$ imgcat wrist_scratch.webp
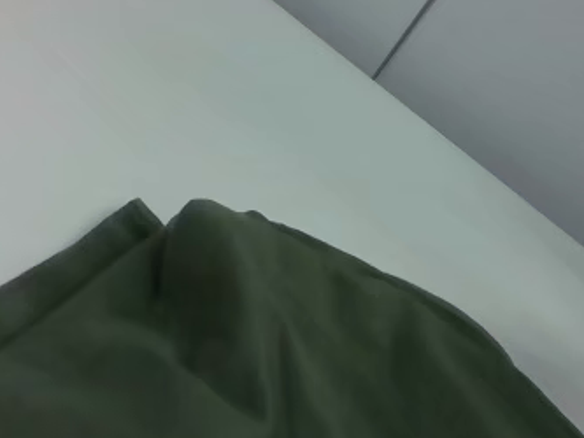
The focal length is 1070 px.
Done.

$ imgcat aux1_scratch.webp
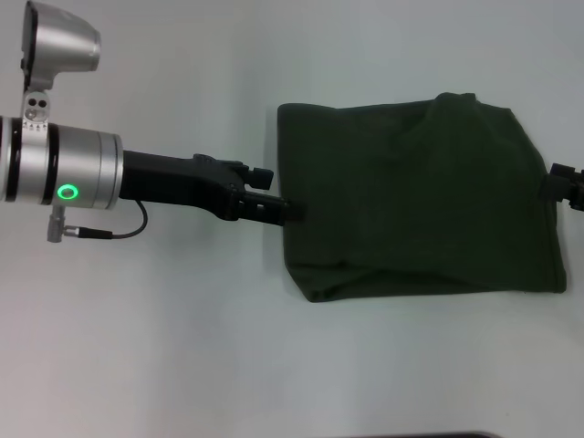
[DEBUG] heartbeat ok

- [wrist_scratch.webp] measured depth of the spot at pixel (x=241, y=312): 0.345 m
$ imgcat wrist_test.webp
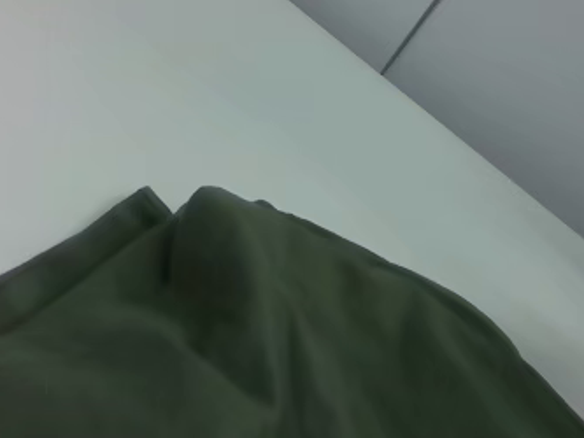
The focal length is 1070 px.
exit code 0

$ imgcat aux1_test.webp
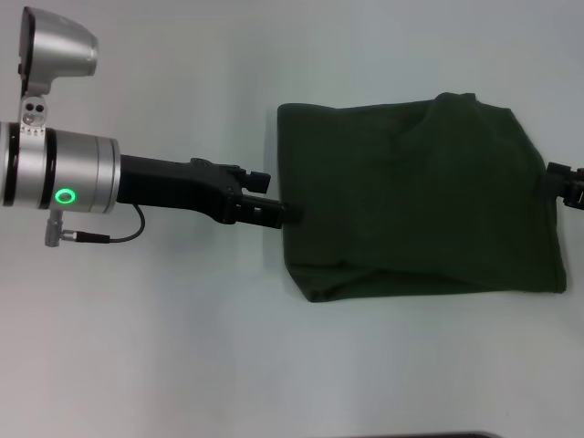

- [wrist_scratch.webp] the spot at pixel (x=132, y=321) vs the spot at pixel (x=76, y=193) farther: the spot at pixel (x=76, y=193)
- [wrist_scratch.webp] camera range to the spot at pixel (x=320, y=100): 0.679 m
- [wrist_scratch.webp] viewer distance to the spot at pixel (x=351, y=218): 0.567 m
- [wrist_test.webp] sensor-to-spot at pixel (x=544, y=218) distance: 0.734 m
